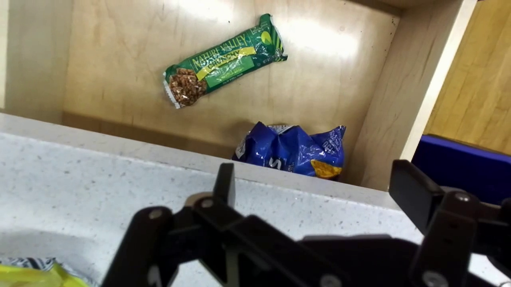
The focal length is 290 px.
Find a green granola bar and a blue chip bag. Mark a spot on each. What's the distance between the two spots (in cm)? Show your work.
Green granola bar: at (225, 61), depth ≈ 31.0 cm
Blue chip bag: at (295, 151), depth ≈ 30.7 cm
Gap in the image plane ≈ 12.1 cm
Depth gap = 31.0 - 30.7 = 0.3 cm
Total distance = √(gap in the image plane² + depth gap²) = √(12.1² + 0.3²) = 12.1 cm
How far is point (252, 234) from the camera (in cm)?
9.1
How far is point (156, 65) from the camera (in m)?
0.324
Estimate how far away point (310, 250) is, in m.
0.082
